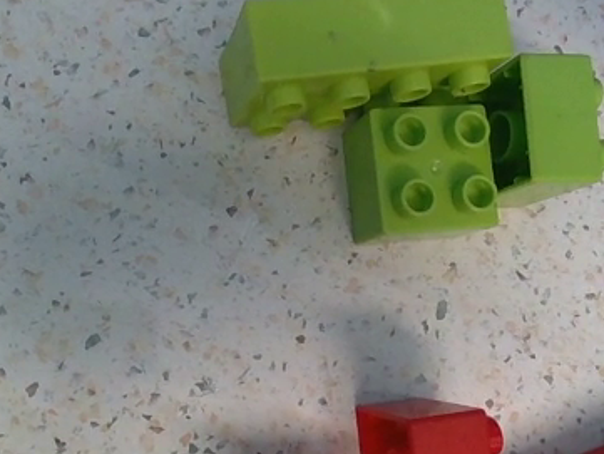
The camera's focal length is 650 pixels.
If the image is rotated 180 degrees, which side of the square green brick seen at (x=419, y=161) does the long green brick seen at (x=307, y=57) end up on: left or right?
right
Which way, left or right in the camera view, would the square green brick seen at (x=419, y=161) need to slide to close the horizontal gap with the long green brick seen at (x=307, y=57)?
left
In a y-up frame laid over the photo, is the y component of the offset vector from the square green brick seen at (x=419, y=161) toward the long green brick seen at (x=307, y=57) positive or negative?
positive
